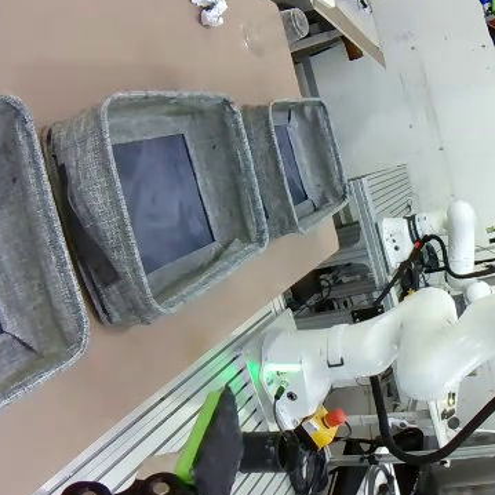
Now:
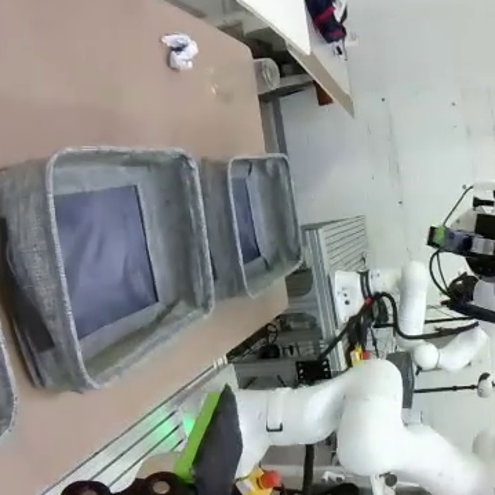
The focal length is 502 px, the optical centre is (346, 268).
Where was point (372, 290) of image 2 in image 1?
[421, 233]
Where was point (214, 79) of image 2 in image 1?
[245, 34]
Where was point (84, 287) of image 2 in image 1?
[143, 229]
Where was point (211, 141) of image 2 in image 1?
[249, 92]
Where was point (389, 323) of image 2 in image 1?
[440, 267]
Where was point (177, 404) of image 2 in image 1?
[239, 349]
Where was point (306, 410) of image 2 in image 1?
[365, 341]
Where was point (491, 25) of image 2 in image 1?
out of view
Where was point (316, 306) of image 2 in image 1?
[366, 255]
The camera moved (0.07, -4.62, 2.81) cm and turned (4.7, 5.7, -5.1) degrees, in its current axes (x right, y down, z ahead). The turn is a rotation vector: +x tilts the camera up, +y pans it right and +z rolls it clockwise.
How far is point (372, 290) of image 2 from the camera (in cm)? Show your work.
Match in image 1: (421, 233)
Lens distortion: small
With the camera's turn undone = (421, 233) rotated by (-4.7, -5.7, 5.1) degrees = (371, 279)
Disparity in y = 279 - 290 = -11 px
Pixels from centre = 279 - 268 = 11 px
Depth = (focal length · move down - pixels from centre · move ahead) / disparity = (502 · (-4.62) - 11 · 2.81) / (-11) = (-2319.24 - 30.91) / (-11) = -2350.15 / (-11) = 213.7 cm
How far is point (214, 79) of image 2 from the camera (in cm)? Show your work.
Match in image 1: (245, 34)
Lens distortion: too large to triangulate
Depth ≈ 86.5 cm
